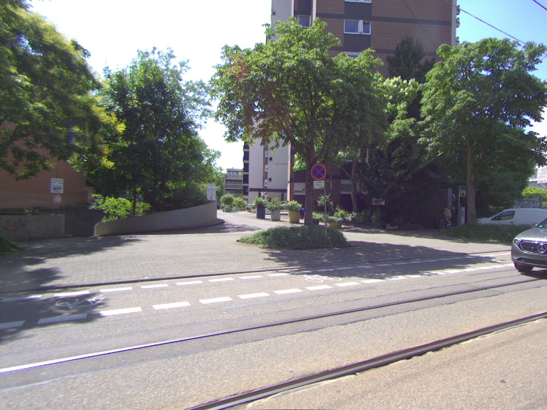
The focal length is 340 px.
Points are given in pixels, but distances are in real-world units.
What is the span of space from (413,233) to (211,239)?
11131 mm

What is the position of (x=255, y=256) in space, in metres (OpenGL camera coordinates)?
(-0.52, -1.46, -9.97)

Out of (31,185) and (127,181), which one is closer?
(127,181)

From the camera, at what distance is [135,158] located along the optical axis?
69.2 feet

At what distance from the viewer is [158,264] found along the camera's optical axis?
27.9ft

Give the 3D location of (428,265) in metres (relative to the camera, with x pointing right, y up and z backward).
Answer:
(4.20, -1.58, -8.84)

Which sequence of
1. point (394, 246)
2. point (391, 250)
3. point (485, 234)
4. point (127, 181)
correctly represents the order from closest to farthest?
point (391, 250)
point (394, 246)
point (485, 234)
point (127, 181)

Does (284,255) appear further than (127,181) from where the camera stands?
No

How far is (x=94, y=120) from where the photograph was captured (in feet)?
50.5

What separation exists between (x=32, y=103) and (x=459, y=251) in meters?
15.6

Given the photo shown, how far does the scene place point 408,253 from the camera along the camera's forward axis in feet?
37.5

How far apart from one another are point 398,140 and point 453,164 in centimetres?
415

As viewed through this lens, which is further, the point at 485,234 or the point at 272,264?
the point at 485,234

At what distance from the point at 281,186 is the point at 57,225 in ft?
99.2

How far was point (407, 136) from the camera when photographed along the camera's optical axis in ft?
71.0

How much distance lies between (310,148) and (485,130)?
39.3ft

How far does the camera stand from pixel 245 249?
440 inches

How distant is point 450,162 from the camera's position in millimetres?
20444

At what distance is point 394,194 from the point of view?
71.1 feet

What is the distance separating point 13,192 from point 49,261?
24497mm

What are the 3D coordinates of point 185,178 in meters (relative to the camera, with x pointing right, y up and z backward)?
(-6.93, 2.02, -27.37)

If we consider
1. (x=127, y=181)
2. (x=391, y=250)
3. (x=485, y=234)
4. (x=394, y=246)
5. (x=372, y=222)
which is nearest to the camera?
(x=391, y=250)

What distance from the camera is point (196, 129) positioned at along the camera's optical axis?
86.1ft
